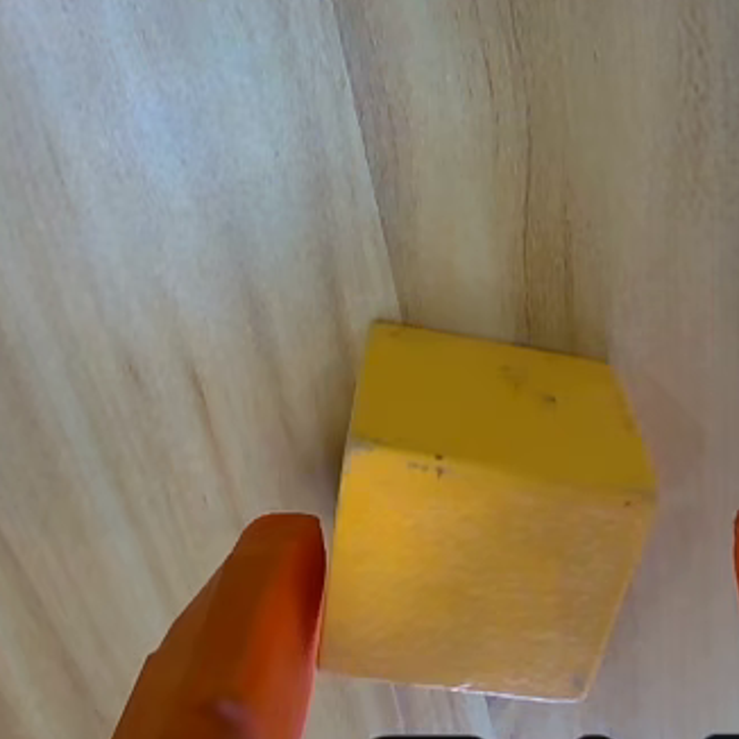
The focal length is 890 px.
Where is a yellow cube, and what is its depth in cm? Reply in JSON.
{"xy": [499, 486], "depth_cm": 11.0}
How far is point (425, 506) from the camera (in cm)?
11.1
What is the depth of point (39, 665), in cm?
17.2
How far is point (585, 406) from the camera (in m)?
0.129
